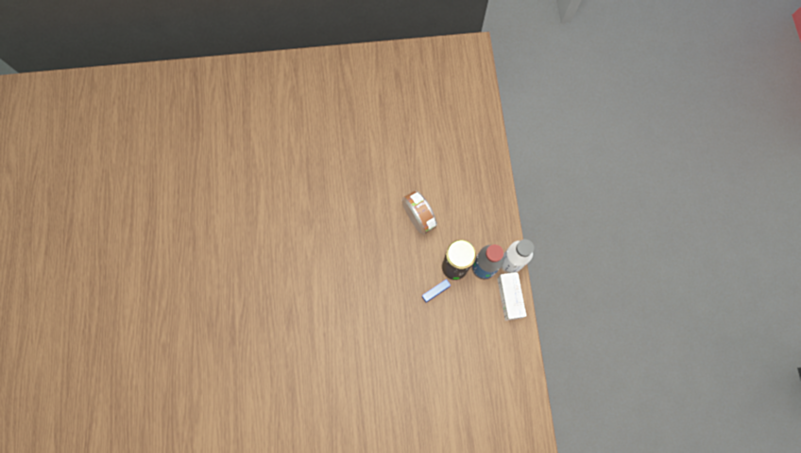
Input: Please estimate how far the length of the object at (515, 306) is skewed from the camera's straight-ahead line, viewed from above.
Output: ~7°
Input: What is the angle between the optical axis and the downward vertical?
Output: ~15°
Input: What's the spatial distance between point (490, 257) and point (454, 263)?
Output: ~6.4 cm
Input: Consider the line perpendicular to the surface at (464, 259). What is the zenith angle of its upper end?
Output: ~1°
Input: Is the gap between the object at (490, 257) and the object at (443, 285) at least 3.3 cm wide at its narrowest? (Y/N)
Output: Y
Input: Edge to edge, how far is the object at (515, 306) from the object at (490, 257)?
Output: ~0.9 cm
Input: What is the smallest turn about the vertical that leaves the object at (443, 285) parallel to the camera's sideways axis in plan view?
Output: ~34°
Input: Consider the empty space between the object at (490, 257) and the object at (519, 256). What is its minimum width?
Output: ~0.8 cm
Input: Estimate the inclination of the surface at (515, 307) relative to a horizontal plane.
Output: ~0°
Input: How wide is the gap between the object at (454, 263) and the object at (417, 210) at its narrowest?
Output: ~5.6 cm
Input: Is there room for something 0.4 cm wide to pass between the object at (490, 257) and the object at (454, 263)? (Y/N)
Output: Y
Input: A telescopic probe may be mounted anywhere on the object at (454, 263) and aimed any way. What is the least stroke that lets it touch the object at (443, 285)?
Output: ~0.8 cm
